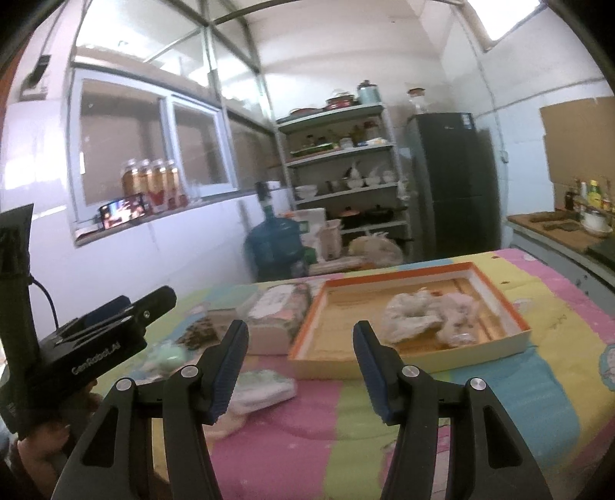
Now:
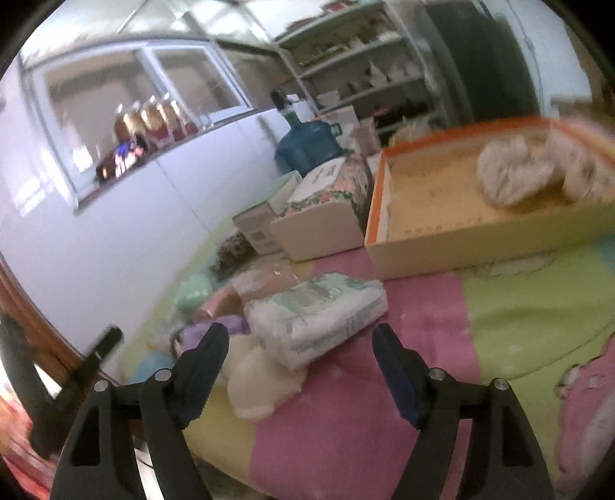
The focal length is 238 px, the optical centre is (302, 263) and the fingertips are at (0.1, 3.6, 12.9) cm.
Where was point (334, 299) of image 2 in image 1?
[266, 384]
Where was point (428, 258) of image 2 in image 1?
[324, 371]
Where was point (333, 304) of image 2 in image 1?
[264, 386]
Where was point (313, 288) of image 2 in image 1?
[255, 376]
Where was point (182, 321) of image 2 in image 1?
[161, 374]
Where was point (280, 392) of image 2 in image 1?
[231, 425]
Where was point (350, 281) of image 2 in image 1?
[277, 376]
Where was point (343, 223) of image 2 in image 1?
[280, 340]
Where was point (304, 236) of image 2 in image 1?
[254, 341]
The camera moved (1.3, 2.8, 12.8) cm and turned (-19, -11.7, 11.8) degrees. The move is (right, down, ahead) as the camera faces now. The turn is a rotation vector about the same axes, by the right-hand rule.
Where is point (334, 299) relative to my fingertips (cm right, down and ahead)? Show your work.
Match in image 1: (266, 384)
Lens distortion: too large to triangulate
Depth by eye ≈ 13.2 cm
Right of the camera = (x − centre x) × depth ÷ focal length = (334 − 302) × 13.2 ÷ 238 = 1.8 cm
Down from the camera = (y − centre y) × depth ÷ focal length = (299 − 263) × 13.2 ÷ 238 = 2.0 cm
Offset = (right, down, depth) − fingertips = (1.8, 2.0, 13.2) − (0.1, 3.6, 12.9) = (1.7, -1.6, 0.3) cm
Between the fingers? maybe
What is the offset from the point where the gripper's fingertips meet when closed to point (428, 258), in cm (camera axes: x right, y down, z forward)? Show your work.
Match in image 1: (324, 371)
Lens distortion: too large to triangulate
Depth by eye ≈ 13.8 cm
Right of the camera ≈ 8.1 cm
Down from the camera ≈ -0.3 cm
Offset = (right, down, depth) − fingertips = (8.1, -0.3, 13.8) − (0.1, 3.6, 12.9) = (8.0, -3.9, 0.9) cm
Between the fingers? no
